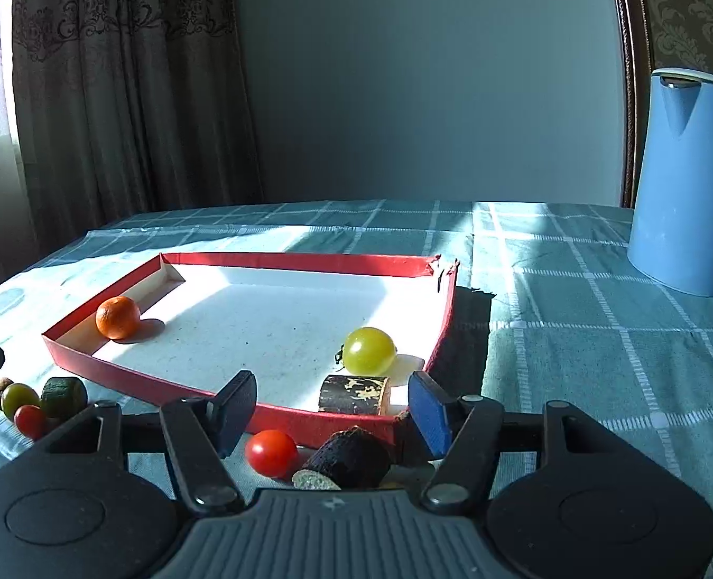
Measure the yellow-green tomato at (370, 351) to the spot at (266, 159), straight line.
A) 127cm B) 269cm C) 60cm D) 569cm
A)
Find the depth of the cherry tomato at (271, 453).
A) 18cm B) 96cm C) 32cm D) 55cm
A)
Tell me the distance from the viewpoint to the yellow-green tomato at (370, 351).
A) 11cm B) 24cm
B)
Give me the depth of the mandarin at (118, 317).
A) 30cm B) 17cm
A)
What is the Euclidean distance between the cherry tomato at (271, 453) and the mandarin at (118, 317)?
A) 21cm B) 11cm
A)
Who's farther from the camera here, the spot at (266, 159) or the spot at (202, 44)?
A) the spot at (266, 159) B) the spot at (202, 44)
A)
